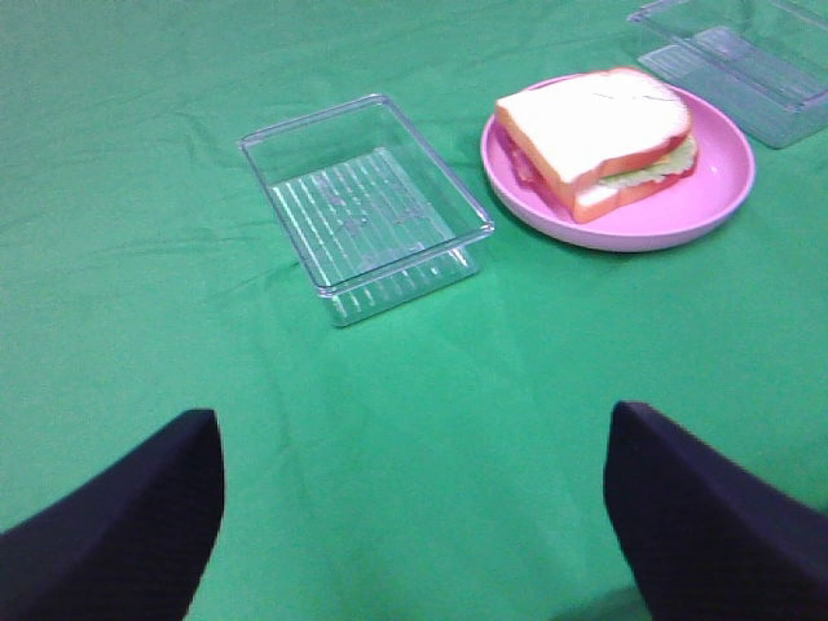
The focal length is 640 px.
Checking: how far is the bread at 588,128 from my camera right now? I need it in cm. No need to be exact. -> Around 50 cm
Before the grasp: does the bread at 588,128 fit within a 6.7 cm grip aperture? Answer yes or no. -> No
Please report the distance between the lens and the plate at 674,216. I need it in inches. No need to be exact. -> Around 20 in
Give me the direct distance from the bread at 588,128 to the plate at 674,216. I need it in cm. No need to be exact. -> Around 10 cm
